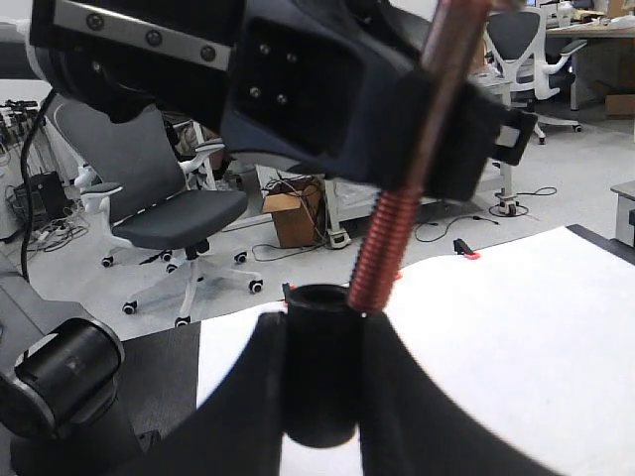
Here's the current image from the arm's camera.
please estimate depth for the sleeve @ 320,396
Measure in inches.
Estimated at 4.2in.
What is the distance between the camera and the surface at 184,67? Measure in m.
The camera is 0.150m from the surface at 184,67.
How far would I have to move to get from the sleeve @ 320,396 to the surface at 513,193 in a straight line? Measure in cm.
That's roughly 261.2cm.
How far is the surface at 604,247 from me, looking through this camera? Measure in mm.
712mm from the camera.
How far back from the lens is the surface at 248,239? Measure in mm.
Roughly 2748mm from the viewpoint.
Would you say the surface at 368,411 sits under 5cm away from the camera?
no
